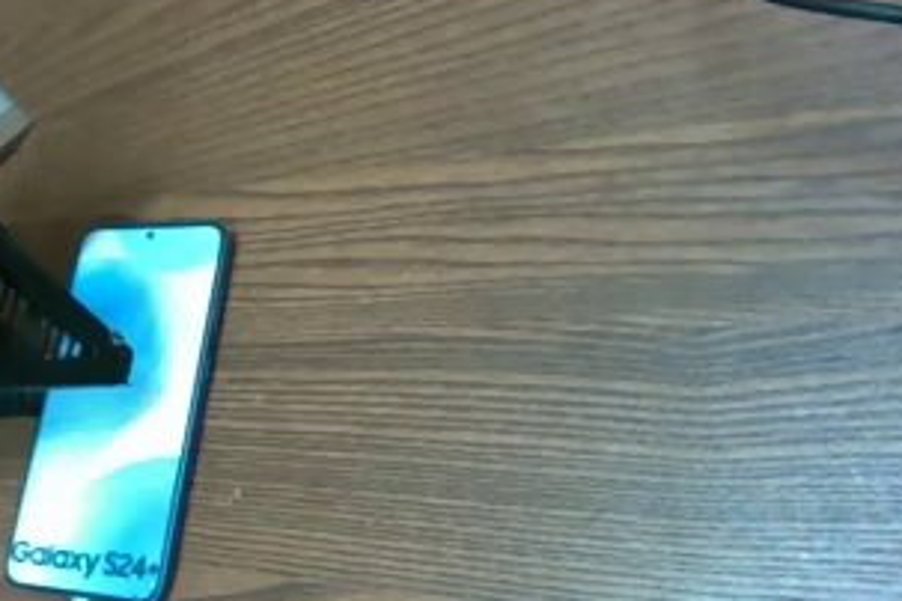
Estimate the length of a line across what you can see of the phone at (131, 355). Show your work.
Actual size ≈ 15.8 cm
Opposite edges: (84, 595), (158, 225)
Size in pixels = √((158 - 84)² + (595 - 225)²) = 377 px
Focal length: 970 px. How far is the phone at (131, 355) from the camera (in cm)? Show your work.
Distance from the camera = focal length × actual size / size in pixels = 970 × 15.8 / 377 = 40.7 cm
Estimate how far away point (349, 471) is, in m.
0.348
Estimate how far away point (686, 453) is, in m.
0.294
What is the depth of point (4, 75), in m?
0.541
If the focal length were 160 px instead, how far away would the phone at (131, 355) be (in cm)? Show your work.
Distance from the camera = focal length × actual size / size in pixels = 160 × 15.8 / 377 = 6.7 cm
